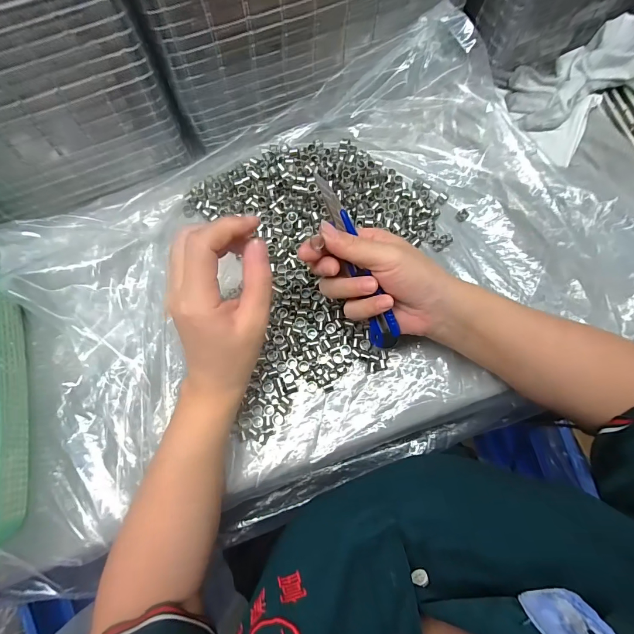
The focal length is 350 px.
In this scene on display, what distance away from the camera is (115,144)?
0.33m

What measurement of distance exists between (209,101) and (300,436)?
0.31 meters

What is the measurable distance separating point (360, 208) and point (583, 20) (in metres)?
0.28

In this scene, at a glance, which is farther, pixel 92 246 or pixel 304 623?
pixel 92 246

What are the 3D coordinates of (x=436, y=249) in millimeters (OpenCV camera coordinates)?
(120, -67, 364)

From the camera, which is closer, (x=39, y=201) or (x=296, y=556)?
(x=296, y=556)

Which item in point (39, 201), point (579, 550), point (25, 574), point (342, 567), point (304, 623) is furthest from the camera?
point (39, 201)

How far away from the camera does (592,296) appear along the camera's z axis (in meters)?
0.34

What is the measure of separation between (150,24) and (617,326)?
45.9 cm

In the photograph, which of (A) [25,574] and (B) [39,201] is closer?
(A) [25,574]

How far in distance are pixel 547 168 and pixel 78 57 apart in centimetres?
42.3

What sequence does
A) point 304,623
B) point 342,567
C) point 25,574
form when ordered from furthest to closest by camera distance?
point 25,574
point 342,567
point 304,623

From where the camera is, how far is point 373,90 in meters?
0.36

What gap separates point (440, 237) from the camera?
364 millimetres

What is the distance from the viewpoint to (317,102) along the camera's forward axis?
368 mm

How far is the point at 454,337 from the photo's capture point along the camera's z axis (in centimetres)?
29.0

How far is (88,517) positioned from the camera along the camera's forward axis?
29.6cm

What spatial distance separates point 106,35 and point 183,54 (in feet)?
0.17

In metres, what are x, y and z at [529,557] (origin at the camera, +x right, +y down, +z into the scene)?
(0.115, 0.131, 0.187)

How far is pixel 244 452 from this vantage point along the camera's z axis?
30.9 cm

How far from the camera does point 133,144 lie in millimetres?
336

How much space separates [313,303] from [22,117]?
0.877 ft

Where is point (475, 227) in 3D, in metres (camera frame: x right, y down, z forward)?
(0.162, -0.090, 0.373)
